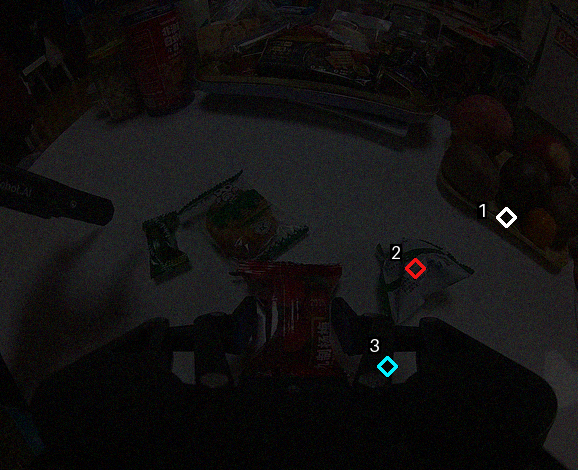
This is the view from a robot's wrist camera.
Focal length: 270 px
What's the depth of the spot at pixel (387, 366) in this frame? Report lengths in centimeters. approx. 6.1 centimeters
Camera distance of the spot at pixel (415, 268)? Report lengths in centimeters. approx. 15.5 centimeters
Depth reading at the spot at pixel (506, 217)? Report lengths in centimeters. approx. 20.8 centimeters
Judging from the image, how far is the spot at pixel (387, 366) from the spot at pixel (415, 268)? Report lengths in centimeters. approx. 10.7 centimeters
